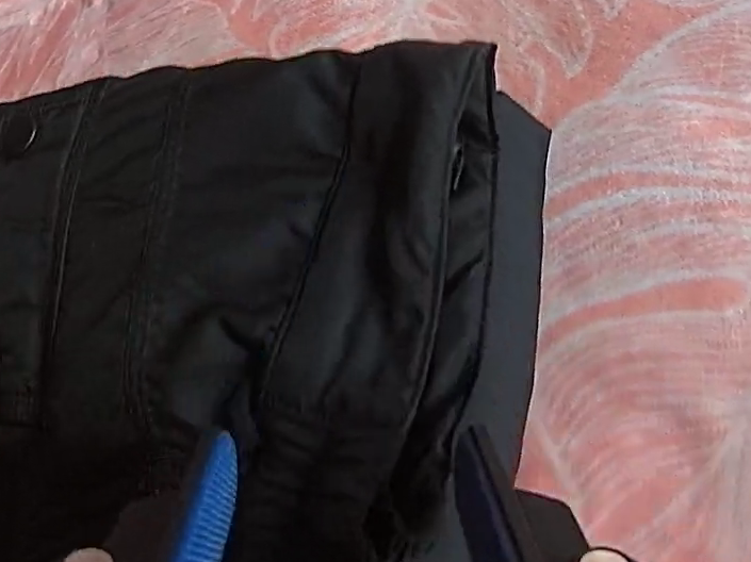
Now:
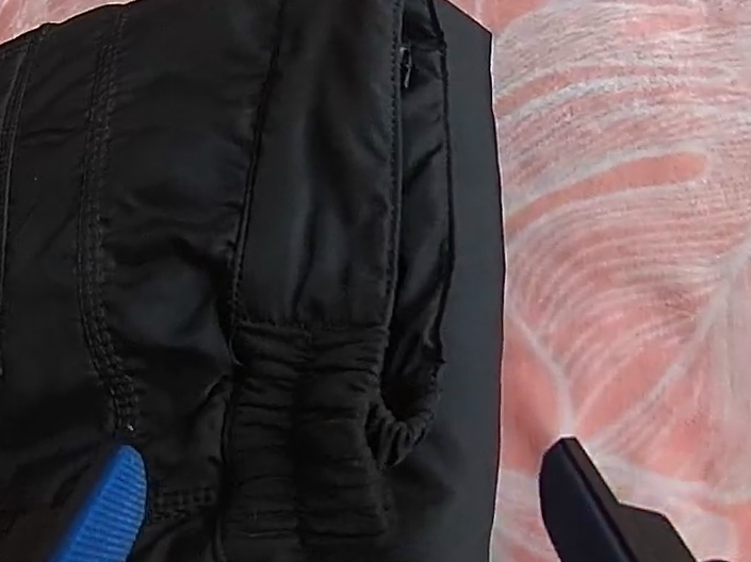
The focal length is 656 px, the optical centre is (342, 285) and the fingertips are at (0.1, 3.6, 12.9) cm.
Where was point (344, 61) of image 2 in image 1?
[400, 170]
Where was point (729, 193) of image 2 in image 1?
out of view
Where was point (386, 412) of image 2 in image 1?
[394, 513]
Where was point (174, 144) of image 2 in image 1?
[233, 231]
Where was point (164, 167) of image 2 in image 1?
[221, 253]
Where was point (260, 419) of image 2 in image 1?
[272, 497]
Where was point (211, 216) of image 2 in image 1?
[259, 302]
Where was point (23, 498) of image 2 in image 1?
[58, 542]
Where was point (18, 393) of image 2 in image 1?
[59, 446]
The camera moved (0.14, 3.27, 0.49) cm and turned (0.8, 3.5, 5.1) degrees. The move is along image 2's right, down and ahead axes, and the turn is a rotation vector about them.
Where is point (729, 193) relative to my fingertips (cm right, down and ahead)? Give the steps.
Match in image 1: out of view, so can't triangulate
Estimated depth: about 17.9 cm
Right of the camera: about 12.2 cm
Down from the camera: about -2.9 cm
From the fingertips = (right, down, depth) - fingertips = (12.2, -2.9, 17.9) - (0.1, 3.6, 12.9) = (12.1, -6.5, 5.0) cm
Would closing now pinch that exact spot? no
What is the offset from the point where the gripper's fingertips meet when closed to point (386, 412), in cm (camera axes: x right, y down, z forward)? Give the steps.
Match in image 1: (394, 513)
Lens distortion: too large to triangulate
Estimated depth: about 13.0 cm
Right of the camera = (x - centre x) * depth / focal length = (386 - 342) * 13.0 / 656 = 0.9 cm
Down from the camera = (y - centre y) * depth / focal length = (412 - 285) * 13.0 / 656 = 2.5 cm
From the fingertips = (right, down, depth) - fingertips = (0.9, 2.5, 13.0) - (0.1, 3.6, 12.9) = (0.8, -1.1, 0.1) cm
Would closing now pinch that exact spot? maybe
